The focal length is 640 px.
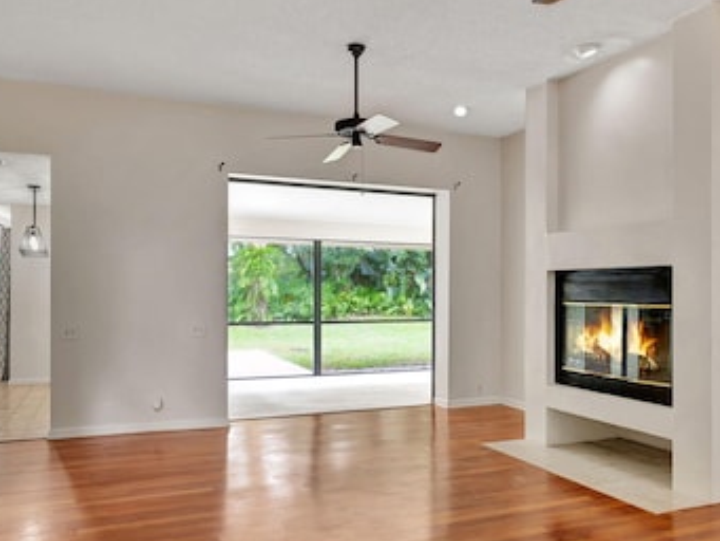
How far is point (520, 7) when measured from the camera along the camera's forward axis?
12.7 ft

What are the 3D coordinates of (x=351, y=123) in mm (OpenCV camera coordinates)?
(-55, -999, 4418)

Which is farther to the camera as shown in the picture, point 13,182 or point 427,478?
point 13,182

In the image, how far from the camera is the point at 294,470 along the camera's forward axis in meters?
4.53

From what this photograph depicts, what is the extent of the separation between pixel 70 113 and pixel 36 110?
10.1 inches

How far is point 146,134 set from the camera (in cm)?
582

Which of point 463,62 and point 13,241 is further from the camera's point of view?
point 13,241

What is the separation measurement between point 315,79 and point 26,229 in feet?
18.4

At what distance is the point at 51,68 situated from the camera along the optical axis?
16.7ft

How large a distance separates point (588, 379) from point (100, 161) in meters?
4.44

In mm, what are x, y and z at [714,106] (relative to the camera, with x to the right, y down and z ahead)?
(2080, -956, 3746)

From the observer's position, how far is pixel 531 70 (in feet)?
16.3

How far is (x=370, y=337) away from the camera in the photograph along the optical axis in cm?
1012

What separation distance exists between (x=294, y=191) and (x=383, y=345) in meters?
3.54

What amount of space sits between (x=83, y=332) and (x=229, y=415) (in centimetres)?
160

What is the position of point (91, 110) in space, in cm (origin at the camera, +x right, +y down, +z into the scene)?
(-232, -138, 567)

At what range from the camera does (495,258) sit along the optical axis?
278 inches

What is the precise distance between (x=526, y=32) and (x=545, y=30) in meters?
0.12

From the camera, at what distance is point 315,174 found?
6325 millimetres

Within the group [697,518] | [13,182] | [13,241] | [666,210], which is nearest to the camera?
[697,518]

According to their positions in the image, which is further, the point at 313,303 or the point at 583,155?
the point at 313,303

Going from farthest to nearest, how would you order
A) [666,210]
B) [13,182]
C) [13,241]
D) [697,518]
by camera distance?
[13,241] > [13,182] > [666,210] > [697,518]

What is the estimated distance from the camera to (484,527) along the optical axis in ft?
11.2
